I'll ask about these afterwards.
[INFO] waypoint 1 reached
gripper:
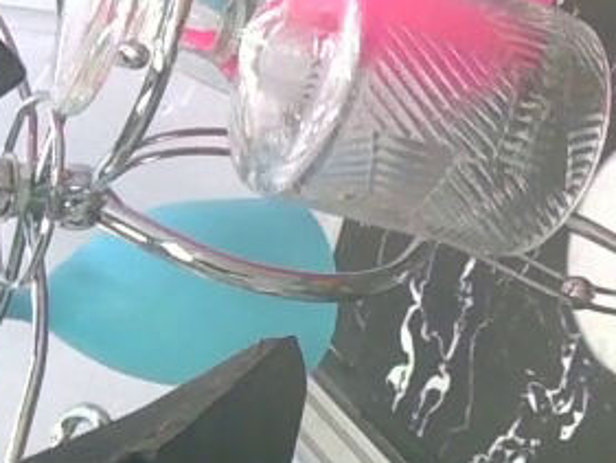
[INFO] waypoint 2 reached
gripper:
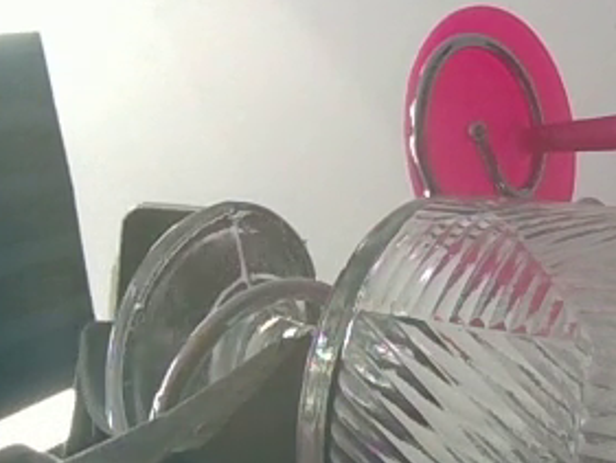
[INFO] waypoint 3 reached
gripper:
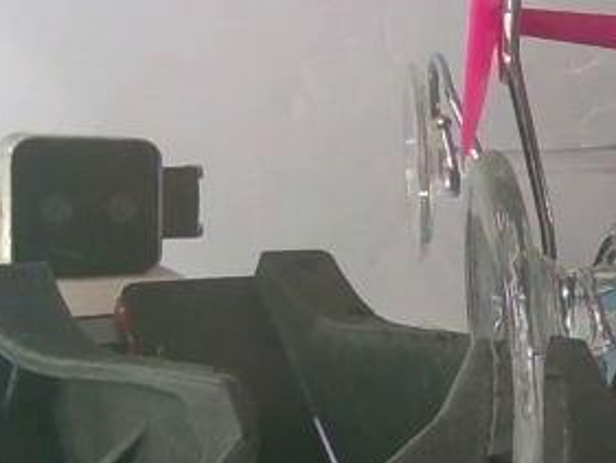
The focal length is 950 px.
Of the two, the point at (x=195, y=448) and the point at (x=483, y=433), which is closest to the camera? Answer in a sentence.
The point at (x=483, y=433) is the nearer one.
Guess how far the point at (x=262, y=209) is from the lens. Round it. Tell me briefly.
0.66 metres or so.
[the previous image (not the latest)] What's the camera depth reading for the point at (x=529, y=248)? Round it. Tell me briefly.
0.13 metres.
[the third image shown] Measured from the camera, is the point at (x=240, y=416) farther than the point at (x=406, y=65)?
No
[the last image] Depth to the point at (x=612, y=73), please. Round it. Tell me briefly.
Roughly 0.61 metres from the viewpoint.
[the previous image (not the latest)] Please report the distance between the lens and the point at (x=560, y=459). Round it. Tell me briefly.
About 0.12 metres from the camera.
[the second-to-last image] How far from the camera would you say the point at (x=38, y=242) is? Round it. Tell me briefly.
Close to 2.22 metres.
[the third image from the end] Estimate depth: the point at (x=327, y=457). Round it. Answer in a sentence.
Its depth is about 0.74 metres.
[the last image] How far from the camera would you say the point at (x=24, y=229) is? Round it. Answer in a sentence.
I'd estimate 0.29 metres.
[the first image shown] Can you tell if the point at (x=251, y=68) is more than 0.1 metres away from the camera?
Yes
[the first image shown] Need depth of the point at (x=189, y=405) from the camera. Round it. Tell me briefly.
Approximately 0.12 metres.
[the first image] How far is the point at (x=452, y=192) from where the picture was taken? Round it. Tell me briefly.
Approximately 0.22 metres.
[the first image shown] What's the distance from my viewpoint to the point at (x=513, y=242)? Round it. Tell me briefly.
Depth: 0.24 metres.
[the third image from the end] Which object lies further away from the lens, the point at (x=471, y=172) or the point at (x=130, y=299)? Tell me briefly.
Farther: the point at (x=130, y=299)
